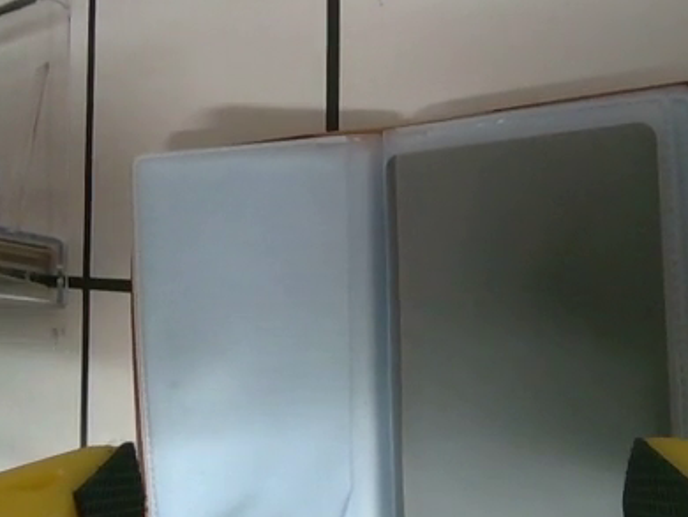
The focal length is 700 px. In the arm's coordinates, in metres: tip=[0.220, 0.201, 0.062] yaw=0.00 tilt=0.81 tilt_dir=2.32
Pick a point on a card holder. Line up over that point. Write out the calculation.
Card holder: at (415, 334)
Spot straight below the gripper: (513, 427)
Error right in the image ≈ -0.019 m
Error up in the image ≈ 0.017 m
Image right, in the arm's axes = (cos(yaw), sin(yaw)) = (cos(0.00), sin(0.00)) = (1.000, 0.000)
Image up, in the arm's axes = (-sin(yaw), cos(yaw)) = (0.000, 1.000)
Move = error right × image right + error up × image up = -0.019 × (1.000, 0.000) + 0.017 × (0.000, 1.000) = (-0.019, 0.017) m
New position = tip + move = (0.220, 0.201) + (-0.019, 0.017) = (0.201, 0.218) m
Length of the move = √((-0.019)² + 0.017²) = 0.025 m
Lined up to begin with (within 0.02 m)? 0.025 ≥ 0.02, so no
